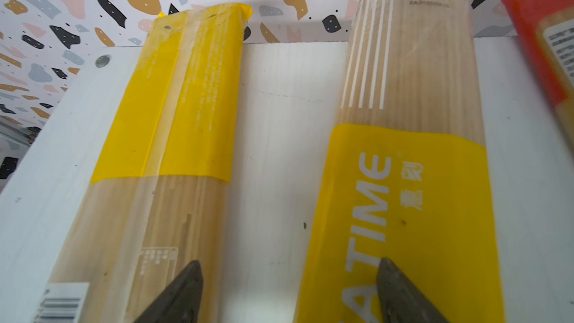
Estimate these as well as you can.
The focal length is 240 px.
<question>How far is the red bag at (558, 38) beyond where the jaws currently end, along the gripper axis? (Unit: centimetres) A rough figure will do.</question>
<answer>10 centimetres</answer>
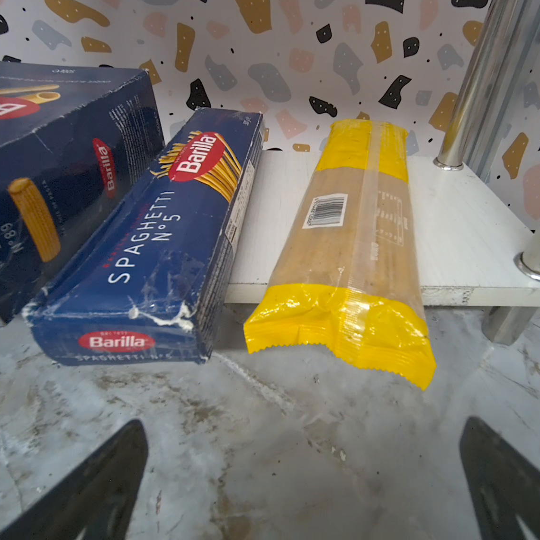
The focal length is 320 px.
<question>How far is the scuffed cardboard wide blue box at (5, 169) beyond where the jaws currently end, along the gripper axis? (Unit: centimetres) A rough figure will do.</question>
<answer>9 centimetres</answer>
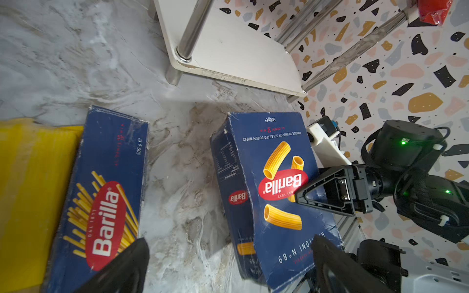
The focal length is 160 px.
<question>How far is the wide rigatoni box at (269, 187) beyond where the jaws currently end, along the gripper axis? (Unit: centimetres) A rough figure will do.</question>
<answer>11 centimetres</answer>
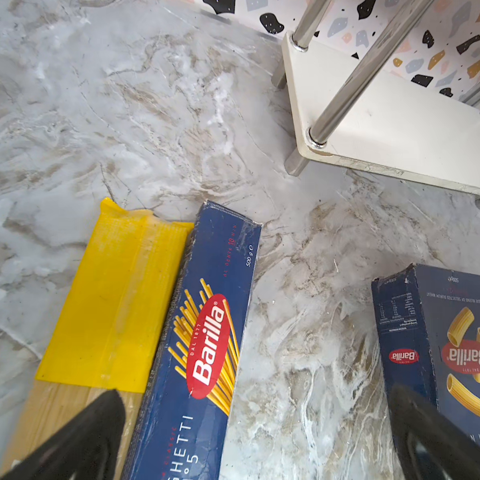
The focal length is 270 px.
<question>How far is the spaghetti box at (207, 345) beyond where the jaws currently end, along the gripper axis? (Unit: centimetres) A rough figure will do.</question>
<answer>11 centimetres</answer>
